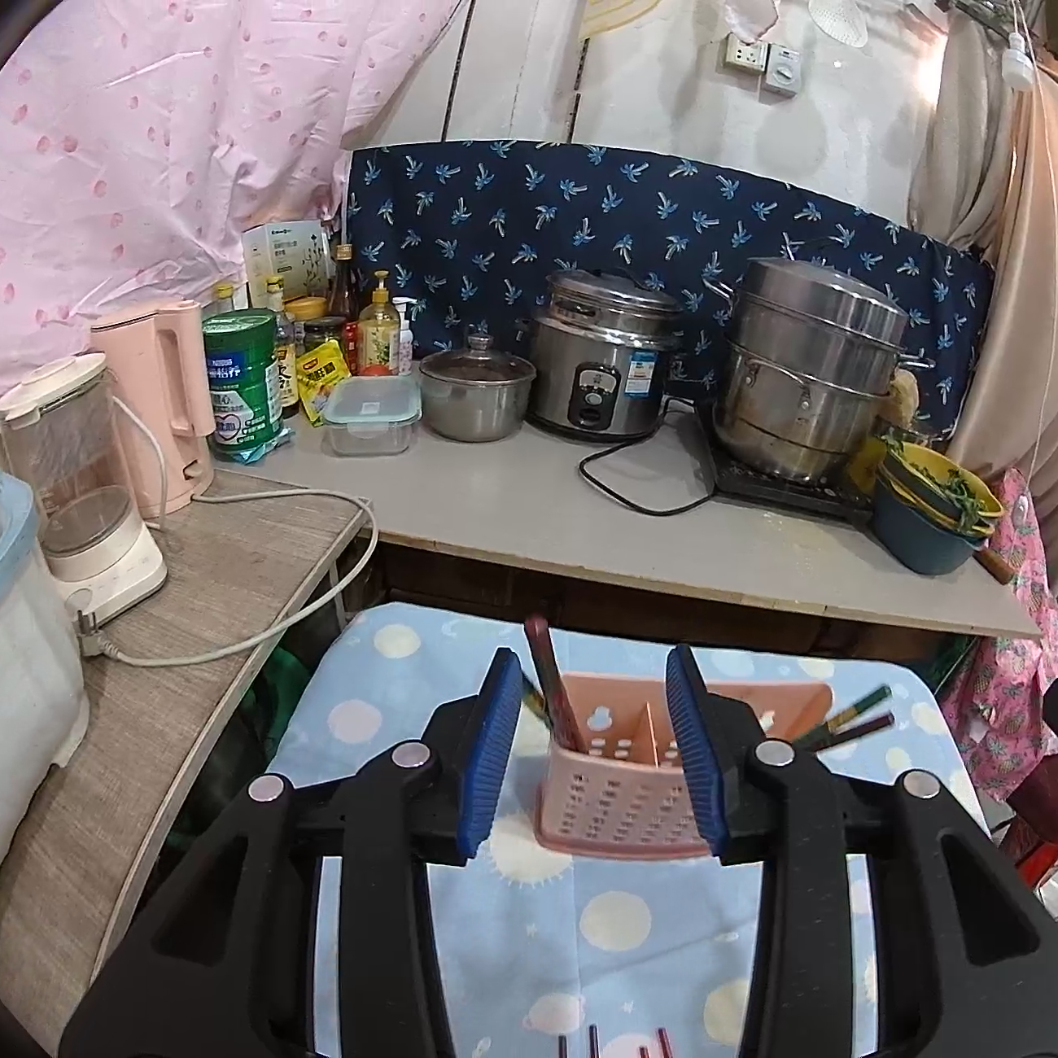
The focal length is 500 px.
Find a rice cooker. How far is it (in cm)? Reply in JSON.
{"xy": [605, 336], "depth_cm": 71.5}
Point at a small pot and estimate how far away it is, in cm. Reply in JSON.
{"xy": [474, 391], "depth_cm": 71.1}
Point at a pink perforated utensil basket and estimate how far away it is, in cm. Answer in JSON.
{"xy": [619, 798], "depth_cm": 26.5}
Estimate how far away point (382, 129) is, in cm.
79.8
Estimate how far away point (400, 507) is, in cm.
58.9
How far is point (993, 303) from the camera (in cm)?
74.6
